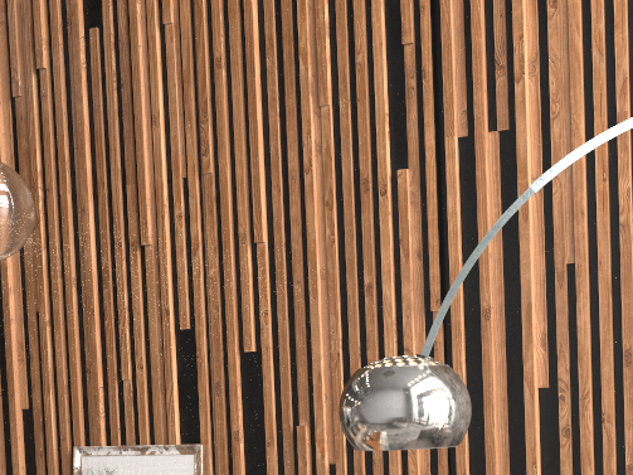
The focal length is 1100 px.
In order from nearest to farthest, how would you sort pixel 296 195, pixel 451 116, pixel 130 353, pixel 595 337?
pixel 595 337
pixel 451 116
pixel 296 195
pixel 130 353

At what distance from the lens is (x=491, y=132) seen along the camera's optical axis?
4.32 metres

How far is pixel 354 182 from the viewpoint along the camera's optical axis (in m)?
4.62

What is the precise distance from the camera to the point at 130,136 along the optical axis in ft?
17.1

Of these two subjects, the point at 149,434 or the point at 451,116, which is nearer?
the point at 451,116

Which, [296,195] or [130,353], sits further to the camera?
[130,353]

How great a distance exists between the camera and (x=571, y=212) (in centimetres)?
411

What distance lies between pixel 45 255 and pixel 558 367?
2.58 m

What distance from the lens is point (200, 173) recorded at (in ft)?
16.4

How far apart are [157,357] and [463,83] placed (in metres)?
1.80

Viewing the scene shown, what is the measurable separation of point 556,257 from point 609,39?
0.79m

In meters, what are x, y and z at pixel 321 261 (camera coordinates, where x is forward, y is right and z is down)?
(4.64, 0.02, 0.10)

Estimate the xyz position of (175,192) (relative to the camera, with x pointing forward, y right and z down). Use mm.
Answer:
(5050, -611, -184)

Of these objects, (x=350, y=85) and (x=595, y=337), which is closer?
(x=595, y=337)

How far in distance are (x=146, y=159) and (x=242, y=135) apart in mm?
507

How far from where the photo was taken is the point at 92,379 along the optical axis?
5.17 meters

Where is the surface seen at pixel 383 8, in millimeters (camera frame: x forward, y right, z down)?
(4623, 273, -884)

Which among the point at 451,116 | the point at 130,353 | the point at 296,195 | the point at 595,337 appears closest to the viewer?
the point at 595,337

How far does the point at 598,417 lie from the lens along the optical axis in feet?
13.0

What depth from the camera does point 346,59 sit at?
4.68 meters

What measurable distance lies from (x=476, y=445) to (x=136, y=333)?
5.62 feet

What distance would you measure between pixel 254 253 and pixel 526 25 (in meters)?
1.45

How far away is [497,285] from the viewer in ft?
13.9
